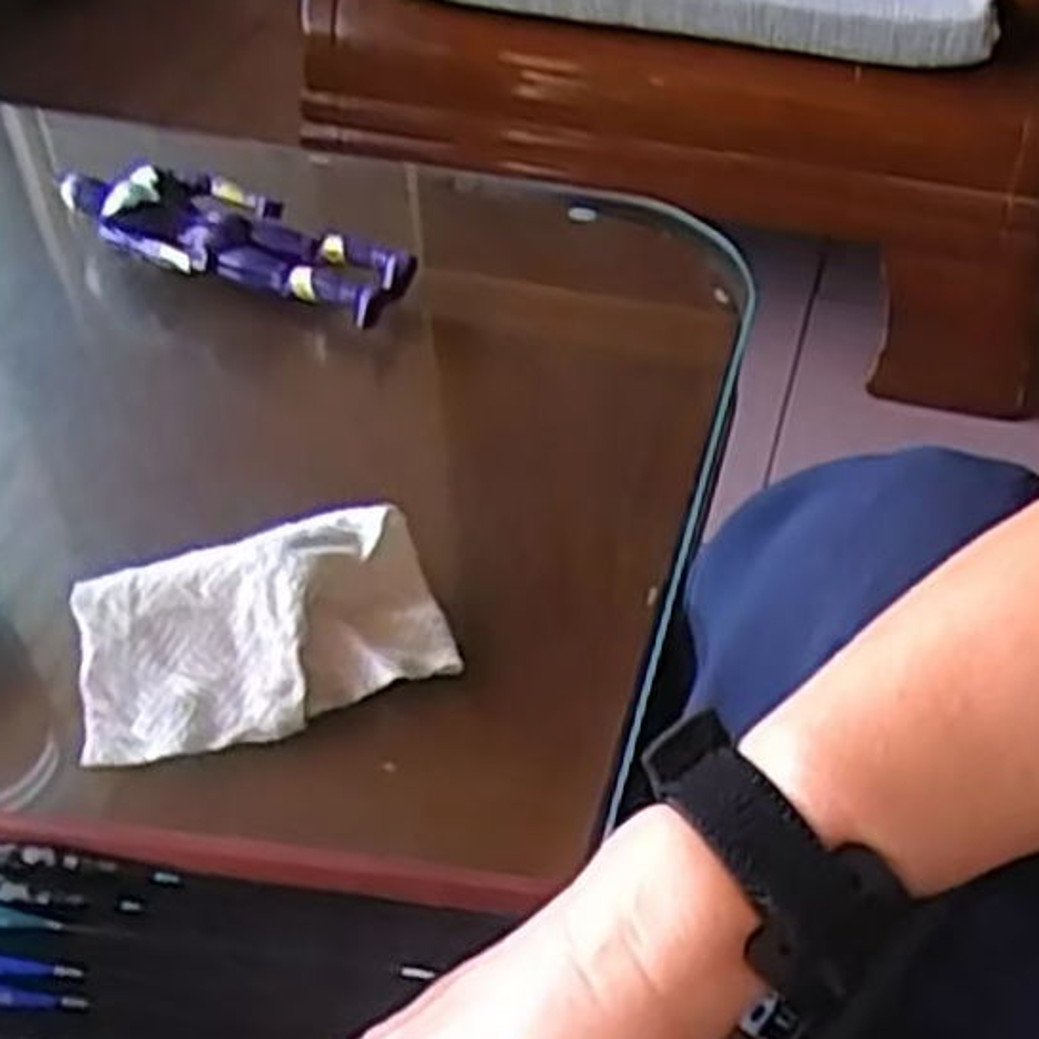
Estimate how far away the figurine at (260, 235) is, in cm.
63.9
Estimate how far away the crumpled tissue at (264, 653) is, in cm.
48.6
